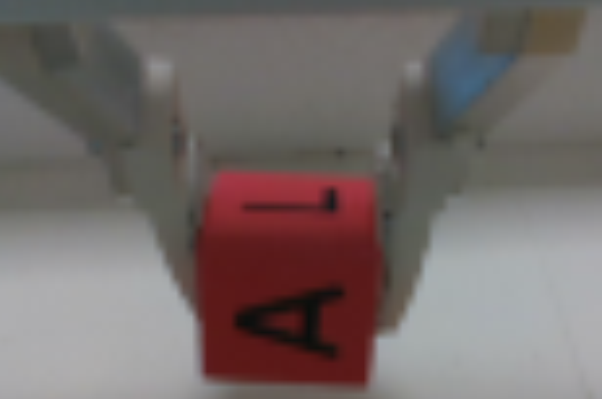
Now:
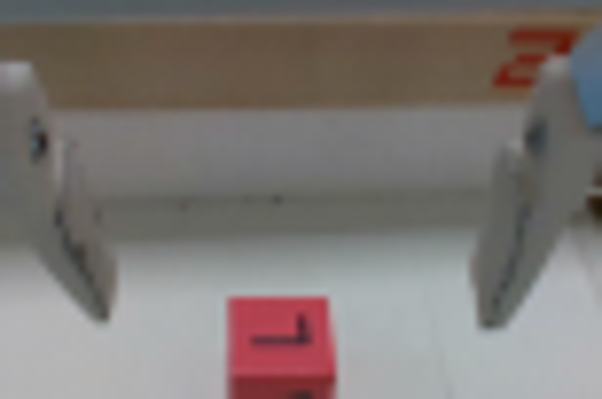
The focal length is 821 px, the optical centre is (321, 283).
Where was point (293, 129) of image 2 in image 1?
[360, 49]
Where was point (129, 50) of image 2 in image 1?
out of view
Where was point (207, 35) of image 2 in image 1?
out of view
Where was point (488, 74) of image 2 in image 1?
out of view
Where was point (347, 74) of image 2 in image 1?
out of view
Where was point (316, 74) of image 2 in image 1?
out of view
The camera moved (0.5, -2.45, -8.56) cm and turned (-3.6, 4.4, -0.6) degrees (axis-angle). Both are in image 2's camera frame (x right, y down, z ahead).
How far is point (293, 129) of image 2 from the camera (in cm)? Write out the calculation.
Same point in image 1: (360, 49)
Lens distortion: small
With the camera's turn undone = (360, 49) rotated by (3.6, -4.4, 0.6) degrees = (300, -8)
Parallax in y = -8 - 129 = -137 px
Pixels from centre = -8 - 283 = -291 px
Depth = (focal length * move down - pixels from centre * move ahead) / parallax = (821 * (-2.45) - (-291) * (-8.56)) / (-137) = (-2011.45 - 2490.96) / (-137) = -4502.41 / (-137) = 32.9 cm
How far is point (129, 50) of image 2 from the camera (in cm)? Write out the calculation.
Same point in image 1: out of view, so can't triangulate
Depth by eye ~ 26.5 cm
